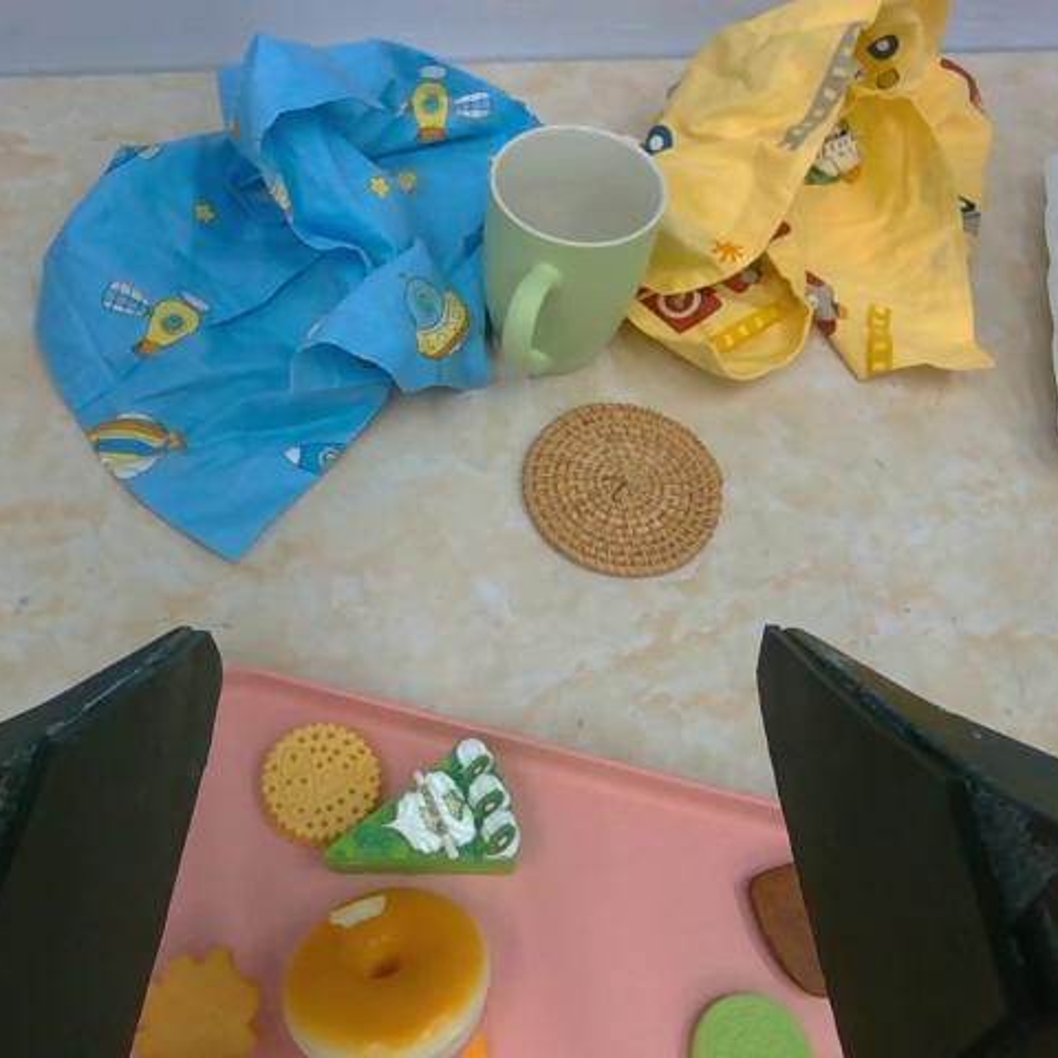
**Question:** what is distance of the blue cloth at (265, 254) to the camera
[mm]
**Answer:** 505 millimeters, roughly.

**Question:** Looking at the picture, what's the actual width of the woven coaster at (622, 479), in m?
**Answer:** Something like 0.098 meters.

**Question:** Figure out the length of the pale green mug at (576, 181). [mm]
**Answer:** I'd guess 116 millimeters.

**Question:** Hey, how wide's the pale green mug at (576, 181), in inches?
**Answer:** That'd be about 3.0 inches.

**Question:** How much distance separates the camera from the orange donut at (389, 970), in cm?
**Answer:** About 31.8 centimeters from the camera.

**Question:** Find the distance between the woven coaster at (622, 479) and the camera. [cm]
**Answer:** Roughly 46.8 centimeters.

